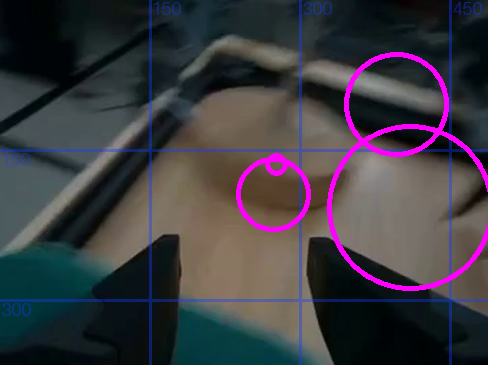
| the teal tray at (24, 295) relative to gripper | Left by 3.5 inches, down by 2.4 inches, forward by 2.7 inches |
